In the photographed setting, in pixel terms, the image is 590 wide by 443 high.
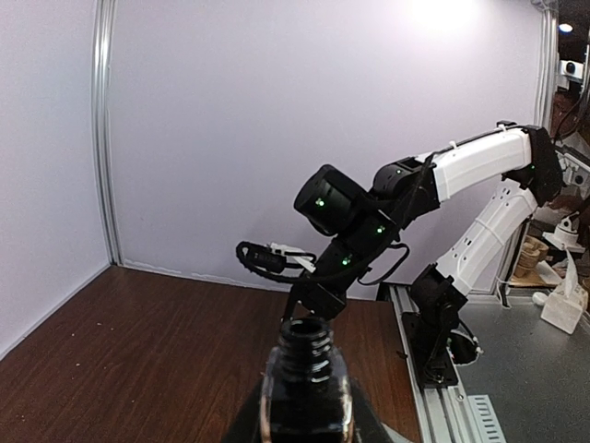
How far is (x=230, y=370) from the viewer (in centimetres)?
44.4

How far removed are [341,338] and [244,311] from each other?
19.8cm

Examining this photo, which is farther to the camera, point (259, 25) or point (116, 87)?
point (116, 87)

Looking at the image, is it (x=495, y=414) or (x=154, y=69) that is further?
(x=154, y=69)

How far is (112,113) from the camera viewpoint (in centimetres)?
63.2

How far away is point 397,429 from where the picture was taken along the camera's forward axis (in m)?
0.351

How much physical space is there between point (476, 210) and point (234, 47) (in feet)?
2.096

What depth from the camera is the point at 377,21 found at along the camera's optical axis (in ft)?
1.690

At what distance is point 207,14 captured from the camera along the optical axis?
0.538 m

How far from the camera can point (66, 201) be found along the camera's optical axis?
570 millimetres

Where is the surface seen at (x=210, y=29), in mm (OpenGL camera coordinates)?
(-199, 433, -550)

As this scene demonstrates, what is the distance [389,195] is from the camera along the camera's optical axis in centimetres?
35.7

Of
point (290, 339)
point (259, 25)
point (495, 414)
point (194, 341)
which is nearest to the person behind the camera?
point (290, 339)

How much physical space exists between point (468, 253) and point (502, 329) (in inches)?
10.72

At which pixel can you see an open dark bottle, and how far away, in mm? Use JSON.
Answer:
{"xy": [304, 378], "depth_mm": 64}

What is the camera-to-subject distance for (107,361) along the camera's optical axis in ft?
1.363

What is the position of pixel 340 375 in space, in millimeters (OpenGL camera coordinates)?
(9, -34, -68)

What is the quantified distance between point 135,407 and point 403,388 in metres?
0.400
